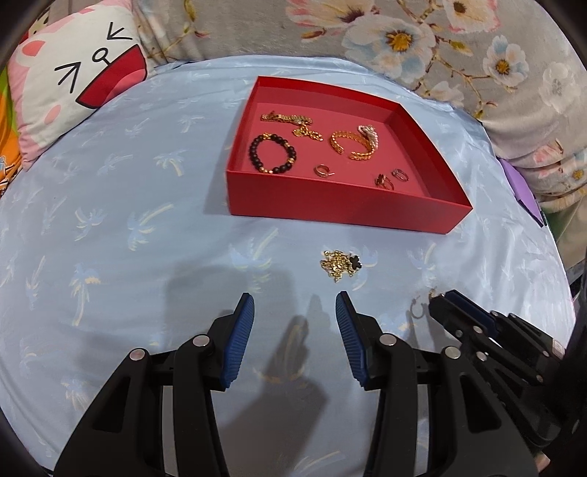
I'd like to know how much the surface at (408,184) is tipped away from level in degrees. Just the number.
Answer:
2
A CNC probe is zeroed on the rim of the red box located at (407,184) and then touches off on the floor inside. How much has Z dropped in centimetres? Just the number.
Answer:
4.7
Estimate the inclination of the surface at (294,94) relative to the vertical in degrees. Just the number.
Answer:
6
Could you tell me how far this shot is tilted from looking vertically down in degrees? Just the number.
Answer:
34
